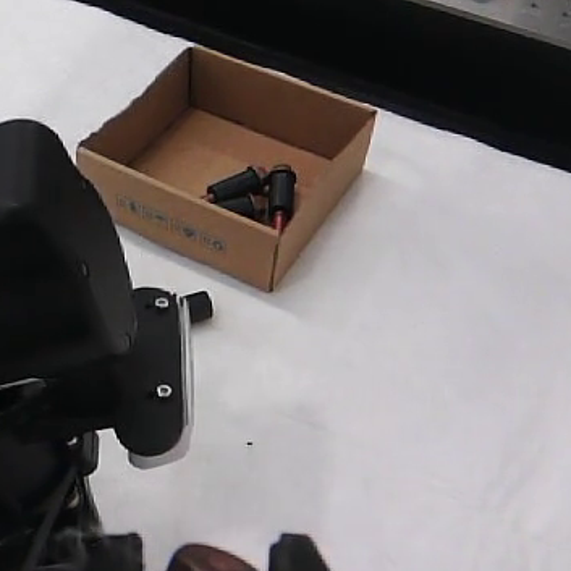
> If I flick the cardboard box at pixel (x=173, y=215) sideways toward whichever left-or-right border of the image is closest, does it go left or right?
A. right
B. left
B.
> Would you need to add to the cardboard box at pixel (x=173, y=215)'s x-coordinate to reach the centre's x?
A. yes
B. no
A.
